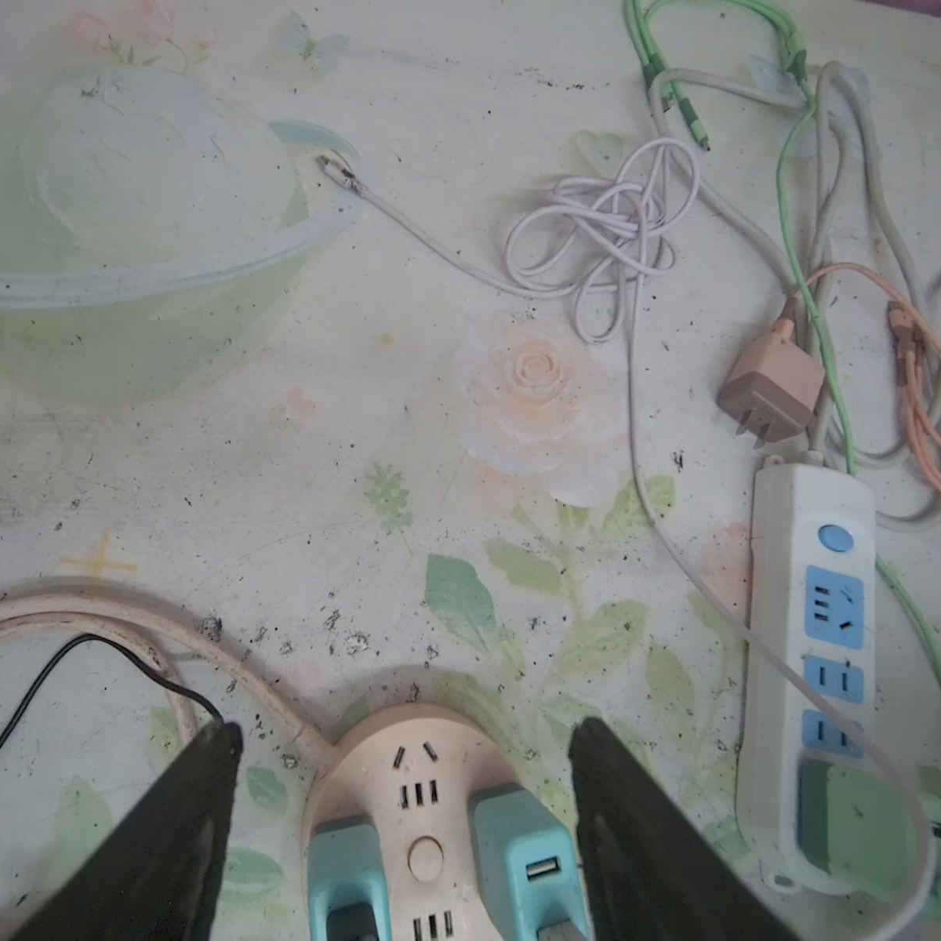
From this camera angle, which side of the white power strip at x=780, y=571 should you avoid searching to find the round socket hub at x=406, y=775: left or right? right
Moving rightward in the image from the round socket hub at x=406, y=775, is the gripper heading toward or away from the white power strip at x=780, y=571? toward
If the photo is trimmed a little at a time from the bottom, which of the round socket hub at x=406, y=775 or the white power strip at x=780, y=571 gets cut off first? the round socket hub
